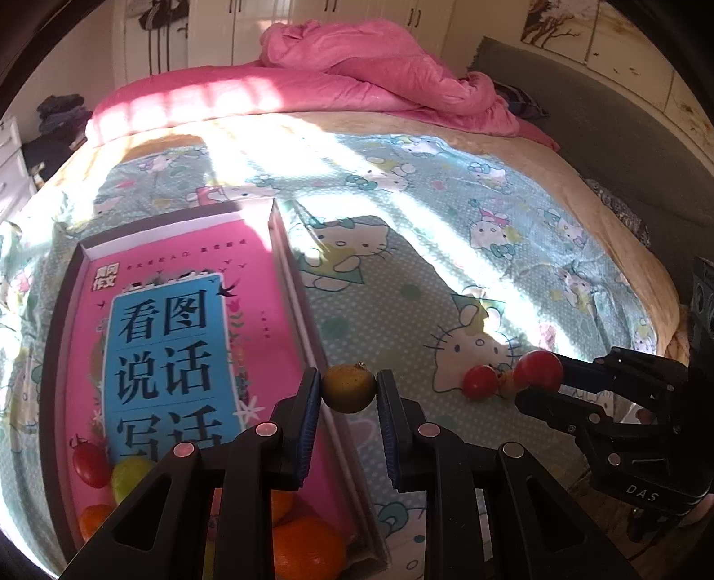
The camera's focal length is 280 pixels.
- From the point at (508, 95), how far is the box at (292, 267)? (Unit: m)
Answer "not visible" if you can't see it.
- They're about 1.665 meters apart.
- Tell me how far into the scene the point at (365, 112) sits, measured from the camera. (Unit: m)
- Its depth is about 0.613 meters.
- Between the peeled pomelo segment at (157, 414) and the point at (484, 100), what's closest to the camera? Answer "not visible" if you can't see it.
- not visible
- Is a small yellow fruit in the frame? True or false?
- True.
